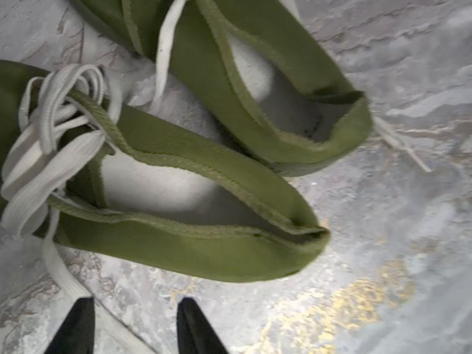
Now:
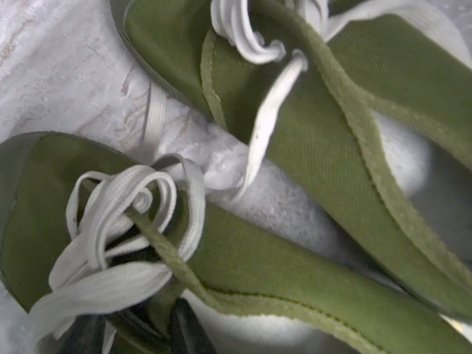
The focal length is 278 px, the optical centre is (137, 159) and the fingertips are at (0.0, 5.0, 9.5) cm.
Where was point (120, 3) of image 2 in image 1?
out of view
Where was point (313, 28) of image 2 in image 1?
out of view
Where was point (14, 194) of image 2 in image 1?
out of view
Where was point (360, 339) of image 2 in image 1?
[223, 177]
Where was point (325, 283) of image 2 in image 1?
[204, 148]
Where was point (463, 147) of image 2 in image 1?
[283, 62]
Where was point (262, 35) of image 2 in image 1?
out of view
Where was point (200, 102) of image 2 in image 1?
[122, 31]
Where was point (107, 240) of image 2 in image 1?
[55, 121]
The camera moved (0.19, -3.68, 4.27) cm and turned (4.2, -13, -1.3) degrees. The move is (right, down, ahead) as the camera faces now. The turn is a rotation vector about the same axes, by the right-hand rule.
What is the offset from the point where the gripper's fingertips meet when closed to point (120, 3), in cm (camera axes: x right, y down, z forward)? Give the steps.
Match in image 1: out of view, so can't triangulate
Depth: about 17.7 cm
Right of the camera: about -1.1 cm
Down from the camera: about -9.3 cm
From the fingertips = (right, down, depth) - fingertips = (-1.1, -9.3, 17.7) - (0.0, 5.0, 9.5) = (-1.1, -14.3, 8.2) cm
If I closed now, would that point be between the fingertips? no
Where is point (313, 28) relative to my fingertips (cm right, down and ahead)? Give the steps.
Match in image 1: out of view, so can't triangulate
Depth: about 10.9 cm
Right of the camera: about 6.9 cm
Down from the camera: about -4.8 cm
From the fingertips = (right, down, depth) - fingertips = (6.9, -4.8, 10.9) - (0.0, 5.0, 9.5) = (6.9, -9.8, 1.4) cm
If I closed now, would that point be between the fingertips? no
